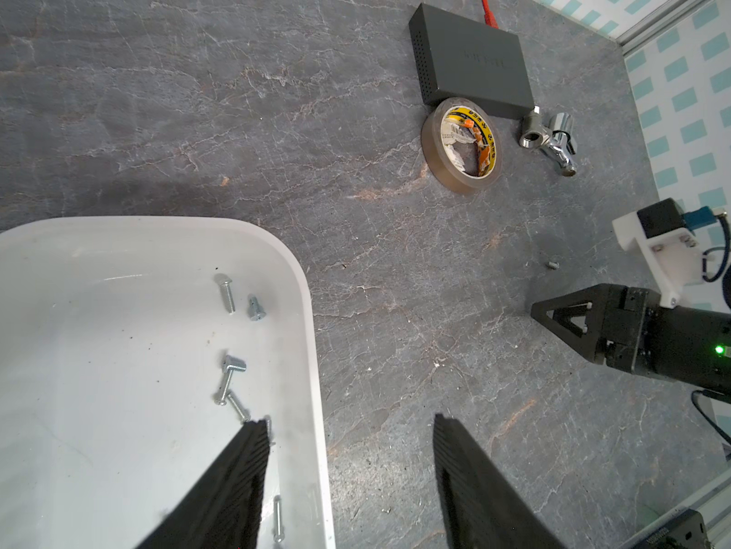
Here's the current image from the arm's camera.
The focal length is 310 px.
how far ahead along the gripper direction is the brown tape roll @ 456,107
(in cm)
31.0 centimeters.
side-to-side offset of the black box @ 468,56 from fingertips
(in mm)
Right by 141 millimeters.
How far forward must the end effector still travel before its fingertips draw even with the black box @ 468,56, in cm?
35.3 centimeters.
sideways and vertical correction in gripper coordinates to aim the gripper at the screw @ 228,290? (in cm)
Left by 8.6 centimeters and down by 2.7 centimeters.
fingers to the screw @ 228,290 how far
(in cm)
15.8 centimeters.
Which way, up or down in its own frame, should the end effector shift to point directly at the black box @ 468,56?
Up.
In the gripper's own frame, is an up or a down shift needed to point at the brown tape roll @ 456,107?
Up.
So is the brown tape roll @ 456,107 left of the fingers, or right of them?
Right.
